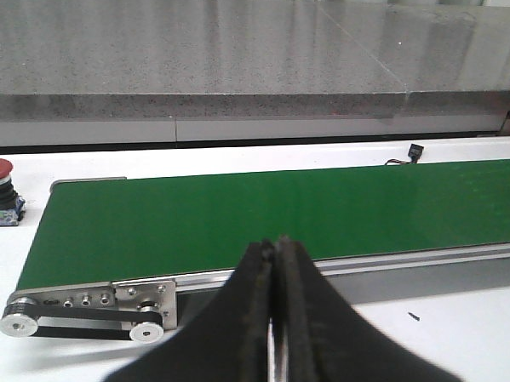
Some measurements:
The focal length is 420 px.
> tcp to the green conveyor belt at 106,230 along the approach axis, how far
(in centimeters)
Around 27.0cm.
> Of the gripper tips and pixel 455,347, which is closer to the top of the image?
The gripper tips.
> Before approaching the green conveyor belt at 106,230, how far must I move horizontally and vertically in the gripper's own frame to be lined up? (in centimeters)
15.8cm left, then 12.3cm down.
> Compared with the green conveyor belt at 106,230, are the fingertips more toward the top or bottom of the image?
Bottom.
